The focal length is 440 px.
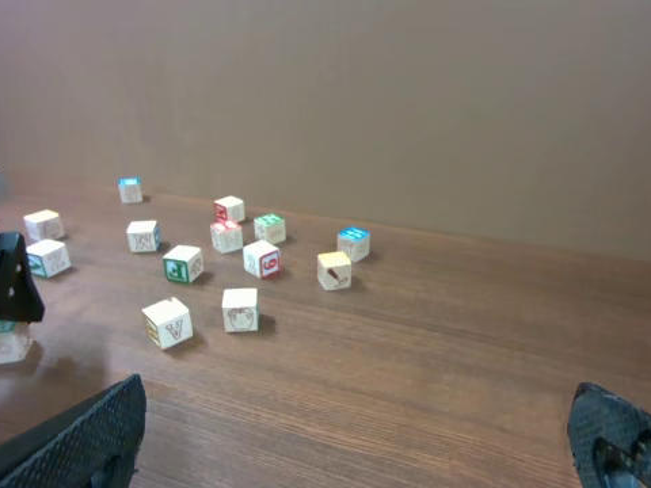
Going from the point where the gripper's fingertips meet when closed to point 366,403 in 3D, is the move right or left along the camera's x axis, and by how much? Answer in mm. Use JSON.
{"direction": "right", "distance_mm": 25}

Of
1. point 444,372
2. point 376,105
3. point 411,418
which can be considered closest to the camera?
point 411,418

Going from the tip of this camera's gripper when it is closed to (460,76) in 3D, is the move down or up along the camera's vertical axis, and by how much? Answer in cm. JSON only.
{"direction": "up", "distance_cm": 24.1}

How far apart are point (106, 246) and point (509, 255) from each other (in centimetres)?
51.7

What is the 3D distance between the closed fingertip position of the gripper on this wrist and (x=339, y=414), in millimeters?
250

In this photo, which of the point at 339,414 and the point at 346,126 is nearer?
the point at 339,414

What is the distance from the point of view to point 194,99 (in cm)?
66.8

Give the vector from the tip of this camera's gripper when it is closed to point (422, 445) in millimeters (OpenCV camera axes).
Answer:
(61, 106, 206)

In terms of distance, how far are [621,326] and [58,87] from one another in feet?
2.84

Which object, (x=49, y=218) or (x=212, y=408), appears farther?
(x=49, y=218)

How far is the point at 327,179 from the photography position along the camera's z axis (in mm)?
652

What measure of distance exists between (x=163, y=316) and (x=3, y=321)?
0.407ft

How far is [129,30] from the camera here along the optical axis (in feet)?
2.15

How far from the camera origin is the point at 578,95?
495 millimetres

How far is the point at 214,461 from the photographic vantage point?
11.55 inches

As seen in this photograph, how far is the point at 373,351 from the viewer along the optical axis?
0.39 metres

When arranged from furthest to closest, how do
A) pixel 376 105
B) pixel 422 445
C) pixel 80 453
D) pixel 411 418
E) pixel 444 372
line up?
pixel 376 105
pixel 444 372
pixel 411 418
pixel 422 445
pixel 80 453

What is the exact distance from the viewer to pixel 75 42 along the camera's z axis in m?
0.69

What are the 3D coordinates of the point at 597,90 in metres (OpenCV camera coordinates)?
(0.317, -0.179, 0.485)

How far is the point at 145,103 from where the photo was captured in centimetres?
70.0

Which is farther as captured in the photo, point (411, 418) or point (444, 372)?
point (444, 372)

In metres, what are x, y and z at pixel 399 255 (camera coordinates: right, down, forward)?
(0.095, 0.015, 0.557)

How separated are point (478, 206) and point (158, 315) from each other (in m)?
0.42

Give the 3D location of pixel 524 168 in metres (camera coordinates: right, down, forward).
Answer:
(0.258, -0.097, 0.550)

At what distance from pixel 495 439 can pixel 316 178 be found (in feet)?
1.46

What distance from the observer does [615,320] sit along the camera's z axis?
1.404 ft

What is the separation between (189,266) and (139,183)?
0.955ft
